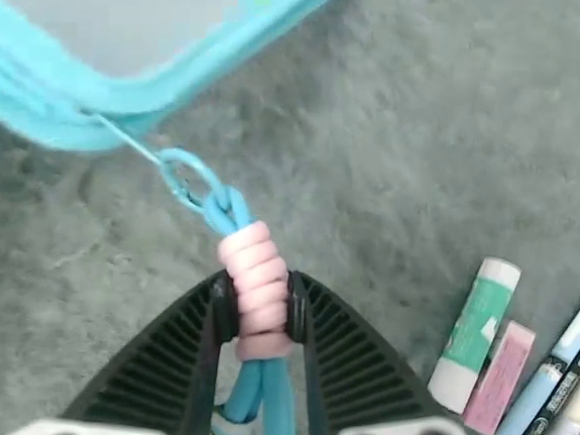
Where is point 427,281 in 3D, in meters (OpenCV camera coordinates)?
(0.075, 0.035, 0.248)

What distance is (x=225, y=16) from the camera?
248mm

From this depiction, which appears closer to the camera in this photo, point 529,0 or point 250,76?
point 250,76

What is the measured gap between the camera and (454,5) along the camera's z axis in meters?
0.276

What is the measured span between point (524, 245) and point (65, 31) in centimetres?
27.4

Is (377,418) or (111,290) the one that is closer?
(377,418)

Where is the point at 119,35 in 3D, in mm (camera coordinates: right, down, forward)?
(-88, -94, 238)

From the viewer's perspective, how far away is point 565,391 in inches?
9.93

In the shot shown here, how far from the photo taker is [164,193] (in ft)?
0.751

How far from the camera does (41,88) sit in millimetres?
158

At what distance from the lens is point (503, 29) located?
11.01 inches

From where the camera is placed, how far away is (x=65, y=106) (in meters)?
0.162

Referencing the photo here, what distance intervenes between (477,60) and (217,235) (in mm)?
187

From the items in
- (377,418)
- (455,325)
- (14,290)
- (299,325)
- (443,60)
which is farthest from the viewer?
(443,60)

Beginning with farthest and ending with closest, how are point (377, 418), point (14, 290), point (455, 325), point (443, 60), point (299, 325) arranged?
point (443, 60) → point (455, 325) → point (14, 290) → point (299, 325) → point (377, 418)

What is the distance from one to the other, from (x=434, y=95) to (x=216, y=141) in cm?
12.9

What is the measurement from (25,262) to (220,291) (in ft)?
0.459

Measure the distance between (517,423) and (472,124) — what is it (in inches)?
6.59

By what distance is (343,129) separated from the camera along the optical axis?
0.251 metres

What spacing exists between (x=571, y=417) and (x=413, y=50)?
22.6cm

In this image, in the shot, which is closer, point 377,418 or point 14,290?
point 377,418

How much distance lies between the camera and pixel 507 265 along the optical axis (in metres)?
0.241

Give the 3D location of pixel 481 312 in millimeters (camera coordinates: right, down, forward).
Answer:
(99, 49, 234)
